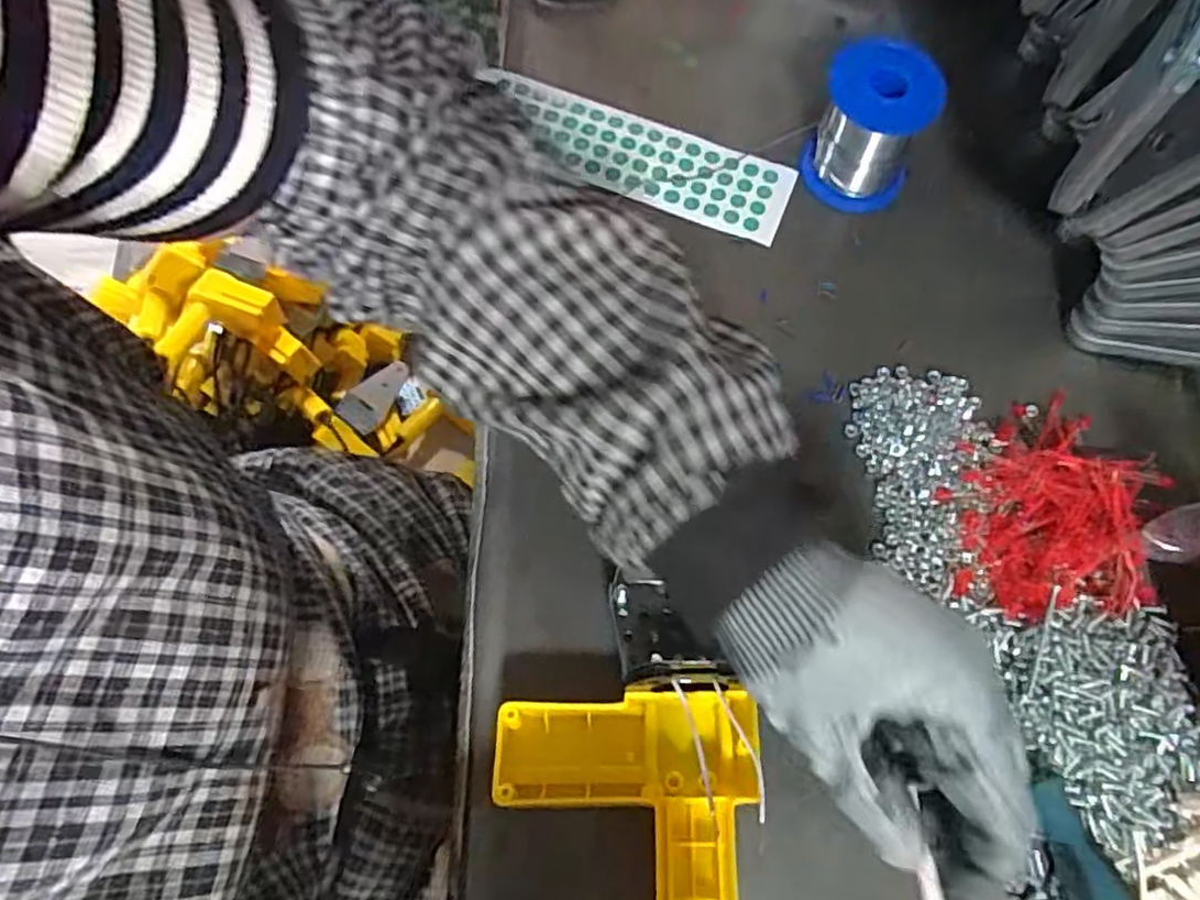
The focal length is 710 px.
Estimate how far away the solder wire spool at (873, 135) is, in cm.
40.5
